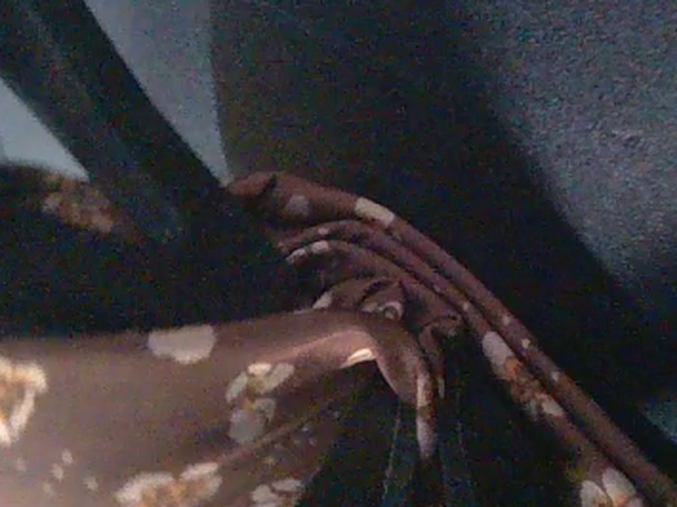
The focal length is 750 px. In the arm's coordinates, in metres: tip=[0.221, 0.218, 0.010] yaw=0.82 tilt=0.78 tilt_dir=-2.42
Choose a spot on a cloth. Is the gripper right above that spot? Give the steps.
Cloth: at (103, 458)
Spot straight below the gripper: (429, 405)
Gap right in the image ≈ -0.012 m
Gap up in the image ≈ 0.008 m (measured in the arm's xy plane; from this camera angle, the point appears below the landing spot)
Image right, in the arm's axes = (cos(yaw), sin(yaw)) = (cos(0.82), sin(0.82)) = (0.682, 0.731)
Image up, in the arm's axes = (-sin(yaw), cos(yaw)) = (-0.731, 0.682)
Move = gap right × image right + gap up × image up = -0.012 × (0.682, 0.731) + 0.008 × (-0.731, 0.682) = (-0.014, -0.003) m
New position = tip + move = (0.221, 0.218) + (-0.014, -0.003) = (0.207, 0.215) m
Length of the move = √((-0.014)² + (-0.003)²) = 0.014 m
Lined up (within 0.02 m)? 0.014 < 0.02, so yes
